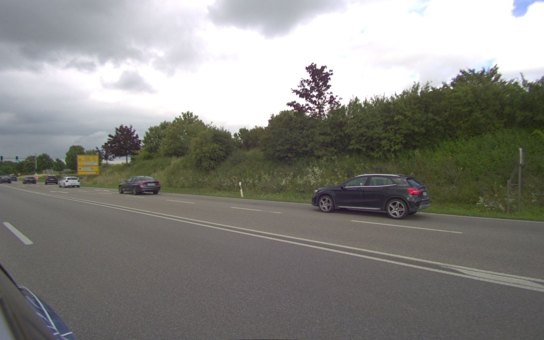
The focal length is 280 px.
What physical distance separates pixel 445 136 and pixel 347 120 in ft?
20.2

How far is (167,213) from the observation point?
36.8 feet

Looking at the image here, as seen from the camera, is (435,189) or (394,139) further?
(394,139)

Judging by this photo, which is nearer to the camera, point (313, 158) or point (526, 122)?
point (526, 122)

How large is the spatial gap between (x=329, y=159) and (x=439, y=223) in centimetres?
1290

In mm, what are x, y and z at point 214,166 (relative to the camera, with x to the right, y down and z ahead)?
(-5408, -251, 28727)

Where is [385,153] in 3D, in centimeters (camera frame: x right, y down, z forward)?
(776, -101, 1863)

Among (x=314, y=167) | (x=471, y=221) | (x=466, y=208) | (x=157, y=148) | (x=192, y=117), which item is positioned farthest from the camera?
(x=157, y=148)

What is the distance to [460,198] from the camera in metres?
13.1

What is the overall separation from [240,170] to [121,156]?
33189mm

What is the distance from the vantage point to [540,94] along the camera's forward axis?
13526 mm

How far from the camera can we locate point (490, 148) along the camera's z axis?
14.9m

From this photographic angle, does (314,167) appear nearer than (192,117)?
Yes

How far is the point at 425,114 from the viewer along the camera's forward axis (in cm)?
1715

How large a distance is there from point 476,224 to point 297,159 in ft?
50.1

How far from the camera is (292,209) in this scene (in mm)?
12705

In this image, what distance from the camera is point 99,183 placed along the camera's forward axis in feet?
154

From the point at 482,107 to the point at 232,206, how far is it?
1541 centimetres

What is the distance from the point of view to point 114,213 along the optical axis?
11.1 metres

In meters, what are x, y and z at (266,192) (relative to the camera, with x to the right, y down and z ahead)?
(-0.08, 1.66, 20.85)

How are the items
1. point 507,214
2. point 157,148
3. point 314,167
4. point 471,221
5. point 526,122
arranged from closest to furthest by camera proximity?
point 471,221, point 507,214, point 526,122, point 314,167, point 157,148

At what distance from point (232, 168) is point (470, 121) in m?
19.1

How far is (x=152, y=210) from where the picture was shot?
480 inches
